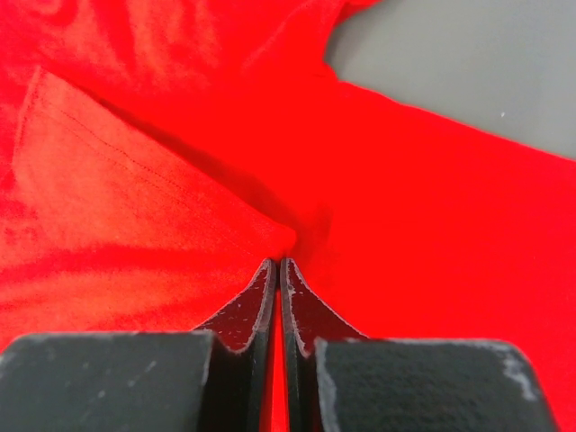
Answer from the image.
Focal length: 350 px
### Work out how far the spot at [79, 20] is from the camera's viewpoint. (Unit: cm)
~18.9 centimetres

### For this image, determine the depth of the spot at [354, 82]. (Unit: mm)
~162 millimetres

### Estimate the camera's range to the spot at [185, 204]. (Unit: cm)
~17.4 centimetres

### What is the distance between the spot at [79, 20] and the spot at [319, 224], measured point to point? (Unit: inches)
~6.7 inches

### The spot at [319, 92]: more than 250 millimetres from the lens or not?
no

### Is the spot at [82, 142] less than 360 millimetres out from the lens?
yes

